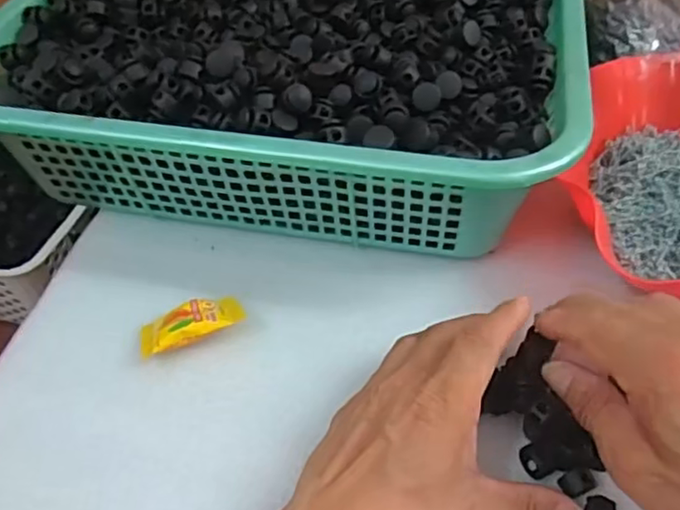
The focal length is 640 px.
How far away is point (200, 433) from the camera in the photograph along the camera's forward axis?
336 mm

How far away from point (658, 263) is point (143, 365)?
307 mm

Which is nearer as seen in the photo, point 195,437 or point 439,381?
point 439,381

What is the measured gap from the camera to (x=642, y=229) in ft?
1.279

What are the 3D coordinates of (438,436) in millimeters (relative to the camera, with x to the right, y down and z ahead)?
(42, 77, 267)

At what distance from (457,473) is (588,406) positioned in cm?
7.0

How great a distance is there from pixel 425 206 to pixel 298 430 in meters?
0.142

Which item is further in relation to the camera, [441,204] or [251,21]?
[251,21]

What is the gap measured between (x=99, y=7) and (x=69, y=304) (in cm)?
21.8

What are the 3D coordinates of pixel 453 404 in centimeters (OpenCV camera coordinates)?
(4.9, 6.4, 27.0)

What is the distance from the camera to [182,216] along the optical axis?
1.404 feet

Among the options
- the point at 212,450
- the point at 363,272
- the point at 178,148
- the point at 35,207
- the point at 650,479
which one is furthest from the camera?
the point at 35,207

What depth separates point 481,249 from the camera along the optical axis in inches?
15.57

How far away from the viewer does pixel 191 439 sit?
0.334m

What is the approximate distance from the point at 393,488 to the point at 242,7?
35.8 cm

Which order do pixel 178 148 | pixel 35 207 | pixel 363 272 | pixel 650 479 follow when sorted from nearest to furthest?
pixel 650 479 < pixel 178 148 < pixel 363 272 < pixel 35 207

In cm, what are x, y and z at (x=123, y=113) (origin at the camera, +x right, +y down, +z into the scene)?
(-12.6, -8.3, 37.7)

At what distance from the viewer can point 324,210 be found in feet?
1.265

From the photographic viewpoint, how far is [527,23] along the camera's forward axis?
43.8 centimetres

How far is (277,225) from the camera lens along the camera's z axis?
0.409m

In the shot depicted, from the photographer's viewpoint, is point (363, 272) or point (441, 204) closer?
point (441, 204)

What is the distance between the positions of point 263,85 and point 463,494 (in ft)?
0.811

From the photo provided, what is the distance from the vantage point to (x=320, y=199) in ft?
1.241
